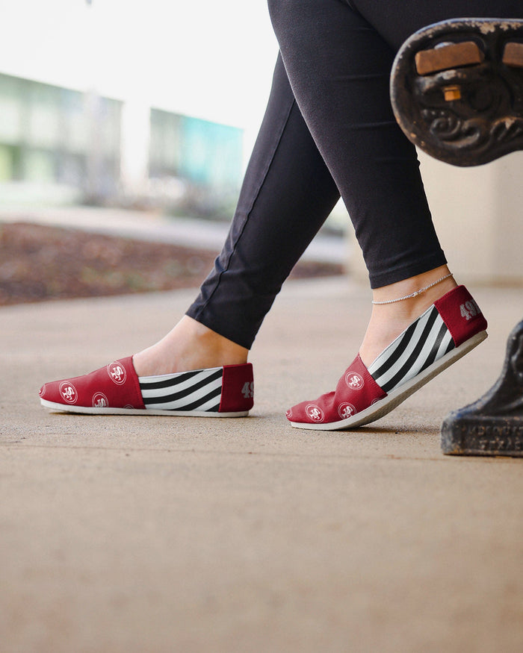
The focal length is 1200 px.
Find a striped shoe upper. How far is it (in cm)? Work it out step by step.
Position in the image: (397, 365)
Edge pixels: (293, 425), (478, 307)
Apparent size = √((478 − 293)² + (425 − 307)²) = 219 px
Physical size ≈ 24.0 cm
Distance = focal length × physical size ÷ apparent size = 1200 × 24.0 ÷ 219 = 131.5 cm
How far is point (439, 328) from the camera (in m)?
1.293
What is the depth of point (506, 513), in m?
1.038
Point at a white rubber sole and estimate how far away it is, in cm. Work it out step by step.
Position in the image: (132, 411)
Edge pixels: (41, 404), (246, 416)
Apparent size = √((246 − 41)² + (416 − 404)²) = 205 px
Physical size ≈ 25.2 cm
Distance = focal length × physical size ÷ apparent size = 1200 × 25.2 ÷ 205 = 147.5 cm
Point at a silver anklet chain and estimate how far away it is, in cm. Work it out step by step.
Position in the image: (416, 292)
Edge pixels: (372, 303), (451, 275)
Apparent size = √((451 − 372)² + (303 − 275)²) = 84 px
Physical size ≈ 9.2 cm
Distance = focal length × physical size ÷ apparent size = 1200 × 9.2 ÷ 84 = 131.4 cm
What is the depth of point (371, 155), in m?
1.296
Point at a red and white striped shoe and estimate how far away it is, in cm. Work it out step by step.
Position in the image: (155, 392)
Edge pixels: (39, 393), (252, 390)
Apparent size = √((252 − 39)² + (393 − 390)²) = 213 px
Physical size ≈ 26.0 cm
Distance = focal length × physical size ÷ apparent size = 1200 × 26.0 ÷ 213 = 146.5 cm
